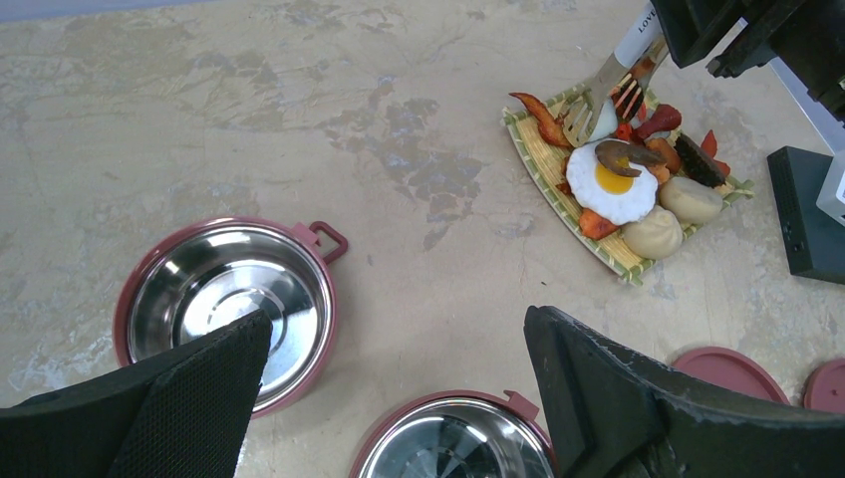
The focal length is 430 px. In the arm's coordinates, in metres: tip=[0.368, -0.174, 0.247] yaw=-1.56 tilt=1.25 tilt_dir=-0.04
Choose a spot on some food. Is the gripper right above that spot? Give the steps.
Food: at (691, 199)
Going straight down, the gripper lands at: (370, 379)
Gap right in the image ≈ 0.308 m
Gap up in the image ≈ 0.173 m
Image right, in the arm's axes = (cos(yaw), sin(yaw)) = (cos(-1.56), sin(-1.56)) = (0.011, -1.000)
Image up, in the arm's axes = (-sin(yaw), cos(yaw)) = (1.000, 0.011)
Move = gap right × image right + gap up × image up = 0.308 × (0.011, -1.000) + 0.173 × (1.000, 0.011) = (0.176, -0.306) m
Goal = tip + move = (0.368, -0.174) + (0.176, -0.306) = (0.544, -0.480) m
Length of the move = √(0.176² + (-0.306)²) = 0.353 m
Lined up (within 0.02 m)? 0.353 ≥ 0.02, so no
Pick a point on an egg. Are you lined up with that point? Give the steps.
Egg: at (617, 196)
Going straight down, the gripper lands at: (370, 379)
Gap right in the image ≈ 0.225 m
Gap up in the image ≈ 0.168 m
Image right, in the arm's axes = (cos(yaw), sin(yaw)) = (cos(-1.56), sin(-1.56)) = (0.011, -1.000)
Image up, in the arm's axes = (-sin(yaw), cos(yaw)) = (1.000, 0.011)
Move = gap right × image right + gap up × image up = 0.225 × (0.011, -1.000) + 0.168 × (1.000, 0.011) = (0.170, -0.223) m
Goal = tip + move = (0.368, -0.174) + (0.170, -0.223) = (0.538, -0.397) m
Length of the move = √(0.170² + (-0.223)²) = 0.280 m
Lined up (within 0.02 m)? 0.280 ≥ 0.02, so no
